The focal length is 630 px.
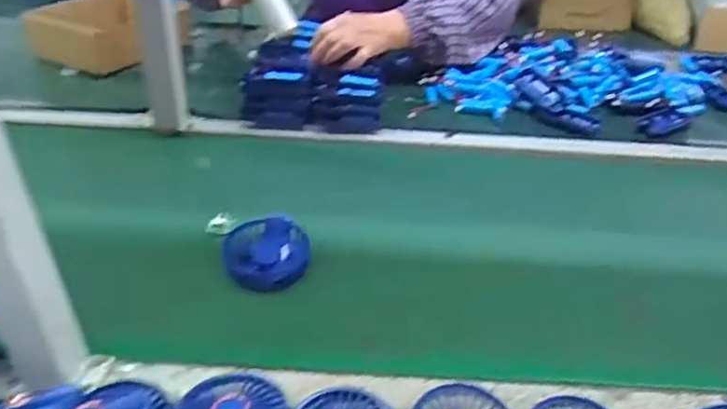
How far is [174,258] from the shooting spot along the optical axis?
2.423ft

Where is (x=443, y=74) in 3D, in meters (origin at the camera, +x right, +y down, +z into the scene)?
(0.124, -0.203, 0.979)

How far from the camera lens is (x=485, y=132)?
0.902 metres

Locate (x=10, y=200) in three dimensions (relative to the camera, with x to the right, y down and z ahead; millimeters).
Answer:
(-239, -3, 440)

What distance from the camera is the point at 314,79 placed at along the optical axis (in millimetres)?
890

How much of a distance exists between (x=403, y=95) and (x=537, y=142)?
0.688 ft

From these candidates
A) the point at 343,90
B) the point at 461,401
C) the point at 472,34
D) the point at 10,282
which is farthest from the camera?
the point at 472,34

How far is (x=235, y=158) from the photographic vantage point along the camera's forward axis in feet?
2.529

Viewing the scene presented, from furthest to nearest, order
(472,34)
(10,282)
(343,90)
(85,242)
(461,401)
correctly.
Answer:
(472,34), (343,90), (85,242), (461,401), (10,282)

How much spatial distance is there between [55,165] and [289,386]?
41.8 centimetres

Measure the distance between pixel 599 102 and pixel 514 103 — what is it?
0.124 meters

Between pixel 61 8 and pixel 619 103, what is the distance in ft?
2.729

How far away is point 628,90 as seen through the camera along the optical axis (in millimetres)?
929

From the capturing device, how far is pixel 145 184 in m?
0.733

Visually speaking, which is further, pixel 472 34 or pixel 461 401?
pixel 472 34

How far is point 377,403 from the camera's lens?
0.503 m

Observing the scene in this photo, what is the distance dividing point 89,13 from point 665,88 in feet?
2.881

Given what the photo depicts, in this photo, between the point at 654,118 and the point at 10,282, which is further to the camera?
the point at 654,118

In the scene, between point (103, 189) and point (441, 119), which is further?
point (441, 119)

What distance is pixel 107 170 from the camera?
0.747m

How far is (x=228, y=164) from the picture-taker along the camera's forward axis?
0.764m

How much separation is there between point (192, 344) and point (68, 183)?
23.0 centimetres

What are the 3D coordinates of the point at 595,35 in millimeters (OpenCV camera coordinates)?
(386, -281, 1038)
